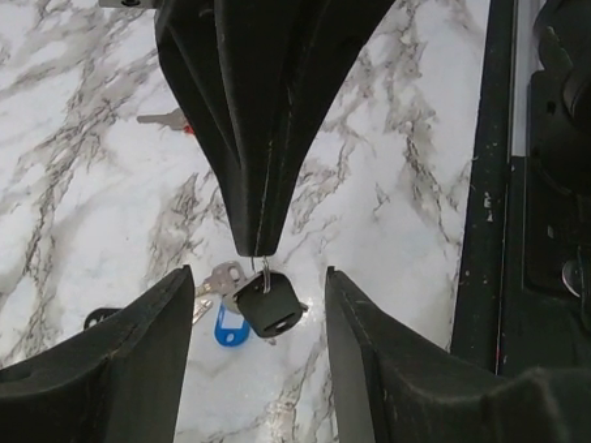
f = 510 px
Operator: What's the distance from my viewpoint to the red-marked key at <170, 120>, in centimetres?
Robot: Somewhere near 44.2 centimetres.
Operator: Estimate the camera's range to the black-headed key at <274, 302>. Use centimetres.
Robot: 18.7 centimetres.
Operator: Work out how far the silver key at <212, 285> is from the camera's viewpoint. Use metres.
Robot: It's 0.347 metres away.
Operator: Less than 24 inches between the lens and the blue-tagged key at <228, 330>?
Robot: Yep
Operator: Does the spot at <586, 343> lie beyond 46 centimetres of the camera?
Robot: Nope
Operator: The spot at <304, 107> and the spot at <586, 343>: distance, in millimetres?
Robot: About 257 millimetres apart.
